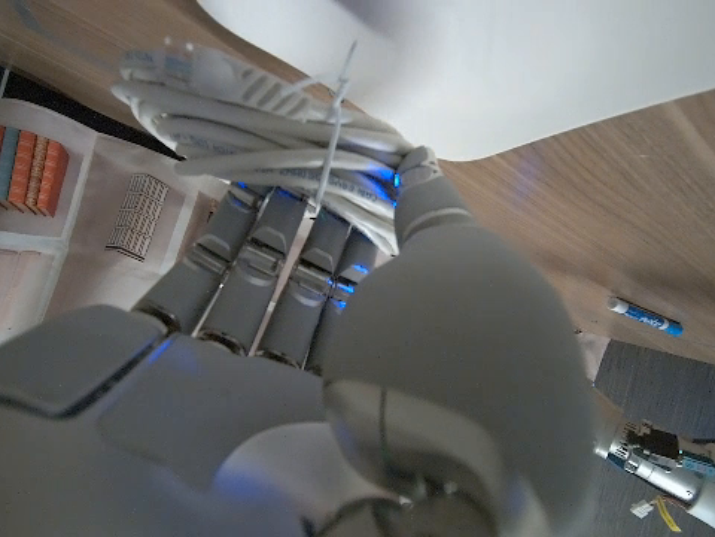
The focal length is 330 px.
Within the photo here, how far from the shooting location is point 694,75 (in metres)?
0.134

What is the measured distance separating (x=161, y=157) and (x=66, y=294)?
0.864ft

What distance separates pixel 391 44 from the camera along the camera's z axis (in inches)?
6.74

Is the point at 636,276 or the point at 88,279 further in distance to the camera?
the point at 88,279

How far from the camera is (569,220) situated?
13.05 inches

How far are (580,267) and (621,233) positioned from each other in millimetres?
149

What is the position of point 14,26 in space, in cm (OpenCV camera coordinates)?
(-37.0, -24.0, 33.3)

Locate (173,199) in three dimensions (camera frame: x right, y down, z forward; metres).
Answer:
(-0.328, -0.113, 0.564)

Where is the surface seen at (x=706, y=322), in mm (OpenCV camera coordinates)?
(482, 71, 496)

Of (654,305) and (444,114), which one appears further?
(654,305)

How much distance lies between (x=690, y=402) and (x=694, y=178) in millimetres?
2054

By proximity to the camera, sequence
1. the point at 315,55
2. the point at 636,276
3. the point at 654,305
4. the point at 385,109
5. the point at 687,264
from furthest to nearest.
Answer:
the point at 654,305 > the point at 636,276 > the point at 687,264 > the point at 385,109 > the point at 315,55

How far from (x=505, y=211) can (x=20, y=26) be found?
54.4 centimetres

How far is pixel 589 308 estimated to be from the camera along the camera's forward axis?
2.173ft

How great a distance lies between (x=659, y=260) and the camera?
13.84 inches

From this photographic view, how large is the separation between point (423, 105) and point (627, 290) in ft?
1.441

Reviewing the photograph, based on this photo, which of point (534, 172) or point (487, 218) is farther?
point (487, 218)

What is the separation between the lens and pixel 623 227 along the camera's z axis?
31.0cm

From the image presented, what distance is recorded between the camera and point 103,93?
0.441 metres

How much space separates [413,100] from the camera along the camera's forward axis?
20.2cm

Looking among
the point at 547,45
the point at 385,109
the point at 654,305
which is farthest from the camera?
the point at 654,305

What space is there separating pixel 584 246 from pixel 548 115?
0.257 m

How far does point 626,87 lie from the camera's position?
5.90 inches
